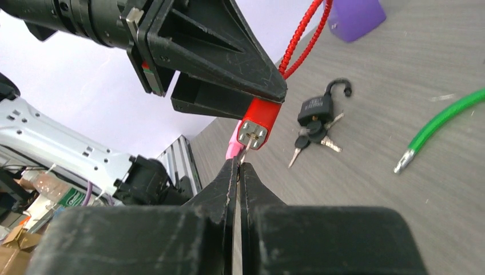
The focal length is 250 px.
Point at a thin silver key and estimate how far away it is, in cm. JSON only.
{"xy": [327, 142], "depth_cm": 38.1}
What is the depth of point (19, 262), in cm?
219.3
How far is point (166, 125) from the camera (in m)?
0.74
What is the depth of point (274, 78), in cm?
14.8
